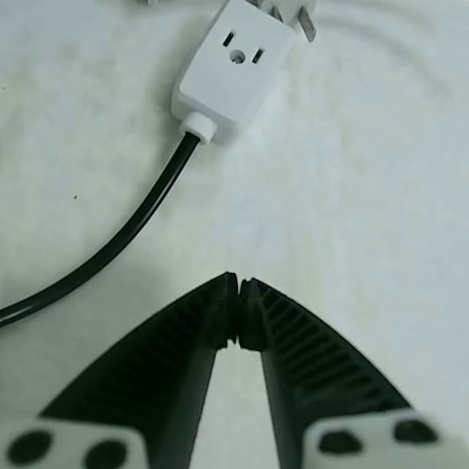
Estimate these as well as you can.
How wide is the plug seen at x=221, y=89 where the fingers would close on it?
2.8 cm
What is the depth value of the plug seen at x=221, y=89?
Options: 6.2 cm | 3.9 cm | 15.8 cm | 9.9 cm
15.8 cm
